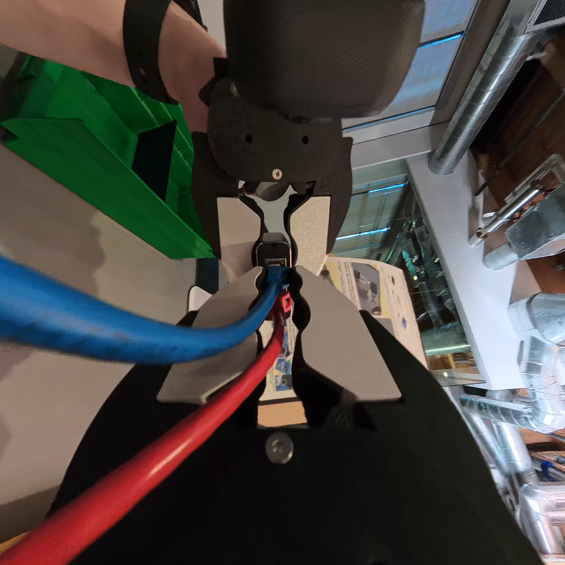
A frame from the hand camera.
Need depth of the spot at x=157, y=96 from the camera. Report lengths in centimetres.
Answer:
The spot at x=157, y=96 sits about 17.0 centimetres away.
Find how much deeper the spot at x=543, y=86 is than the spot at x=172, y=75 in this image. Report lengths in centimetres.
Answer:
About 216.3 centimetres further away.
At what distance from the camera does the spot at x=188, y=165 appear in centimetres?
Answer:
Roughly 49.0 centimetres from the viewpoint.
does the camera sit more than 50 centimetres from the spot at x=68, y=196
Answer:
no
Which lies at the greater depth: the spot at x=12, y=427 or the spot at x=182, y=207?
Answer:
That would be the spot at x=182, y=207.
How far is the spot at x=157, y=96 from the spot at x=182, y=207 in centimetres?
Answer:
Somewhere around 37.5 centimetres.
